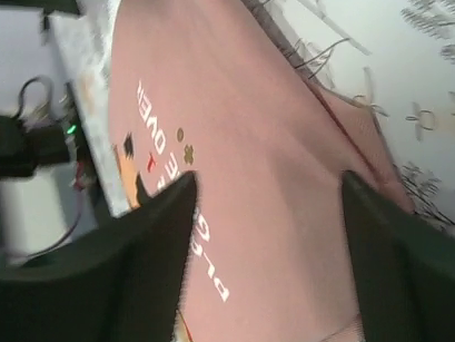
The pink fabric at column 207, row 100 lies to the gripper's left.
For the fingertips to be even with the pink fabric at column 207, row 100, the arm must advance 6.3 cm.
